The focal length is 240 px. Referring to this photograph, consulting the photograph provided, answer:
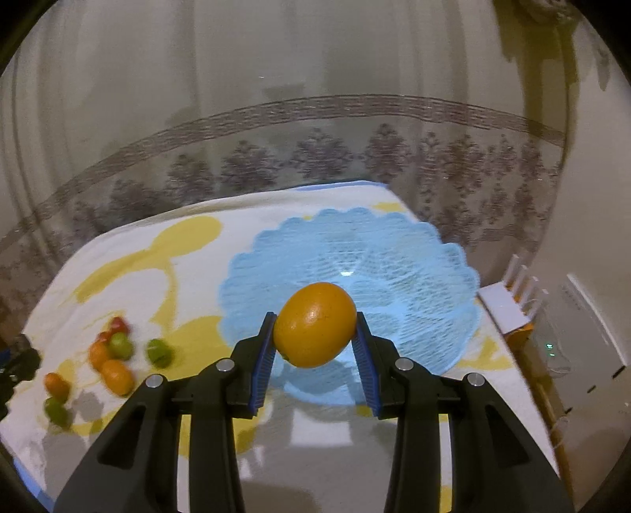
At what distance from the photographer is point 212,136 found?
0.43 m

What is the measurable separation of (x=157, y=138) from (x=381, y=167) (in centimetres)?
52.2

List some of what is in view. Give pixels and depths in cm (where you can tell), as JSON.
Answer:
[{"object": "orange fruit", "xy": [314, 324], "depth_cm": 9.9}, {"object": "pale blue mesh basket", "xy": [434, 276]}, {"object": "white router", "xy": [513, 300], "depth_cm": 68.8}]

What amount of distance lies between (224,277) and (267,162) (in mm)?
311

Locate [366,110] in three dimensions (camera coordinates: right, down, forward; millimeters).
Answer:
(113, -311, 432)

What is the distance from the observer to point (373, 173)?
0.53m

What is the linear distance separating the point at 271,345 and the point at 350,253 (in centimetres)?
18.9

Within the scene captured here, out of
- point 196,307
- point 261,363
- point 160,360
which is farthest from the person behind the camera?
point 196,307

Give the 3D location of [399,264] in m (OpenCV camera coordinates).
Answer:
(0.093, 0.006, 0.250)

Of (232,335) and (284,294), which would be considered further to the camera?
(284,294)

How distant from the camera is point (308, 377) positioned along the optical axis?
0.513 feet

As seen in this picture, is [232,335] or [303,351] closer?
[303,351]

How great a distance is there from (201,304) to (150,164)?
39.9 centimetres

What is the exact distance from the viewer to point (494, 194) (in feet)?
1.91

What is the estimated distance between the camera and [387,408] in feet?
0.20

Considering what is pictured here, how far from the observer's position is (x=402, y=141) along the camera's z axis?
481 mm

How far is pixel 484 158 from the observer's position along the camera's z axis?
1.304 ft

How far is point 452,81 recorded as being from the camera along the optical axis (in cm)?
32.7
